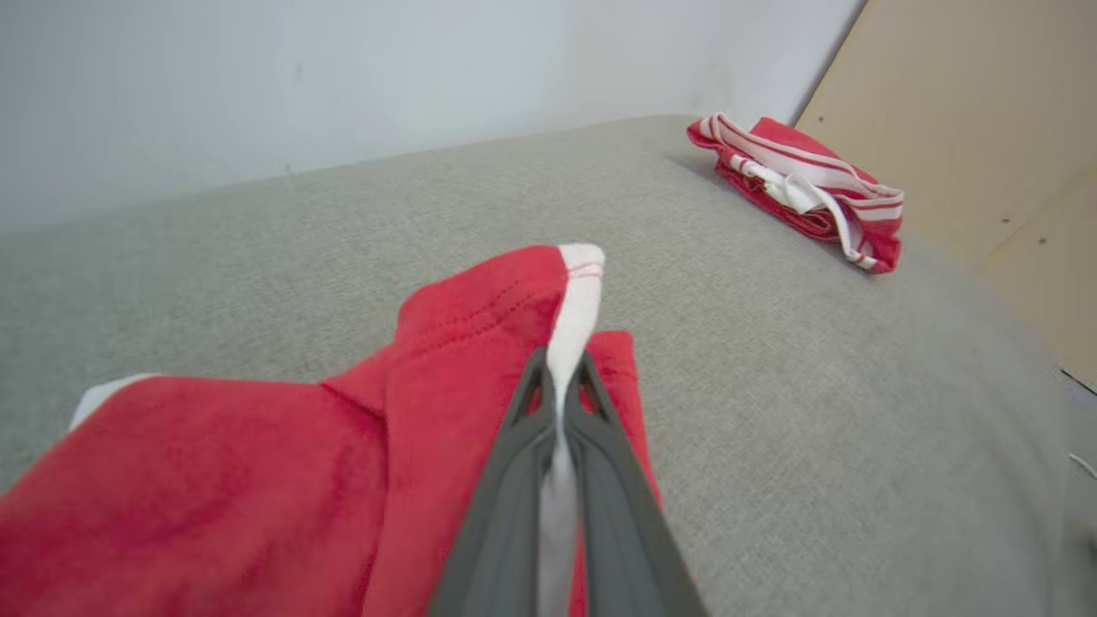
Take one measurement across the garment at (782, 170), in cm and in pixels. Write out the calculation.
True size ~ 17.4 cm
Endpoints: (698, 120), (899, 240)
Size in the image = sqrt((899 - 698)**2 + (240 - 120)**2) = 234 px
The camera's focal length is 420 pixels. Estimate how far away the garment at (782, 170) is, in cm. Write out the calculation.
Depth = focal length * true size / size in the image = 420 * 17.4 / 234 = 31.2 cm
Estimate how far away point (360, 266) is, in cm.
20.3
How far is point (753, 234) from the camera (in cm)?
30.2
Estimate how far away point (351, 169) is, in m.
0.287
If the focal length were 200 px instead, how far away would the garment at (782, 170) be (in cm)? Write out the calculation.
Depth = focal length * true size / size in the image = 200 * 17.4 / 234 = 14.9 cm
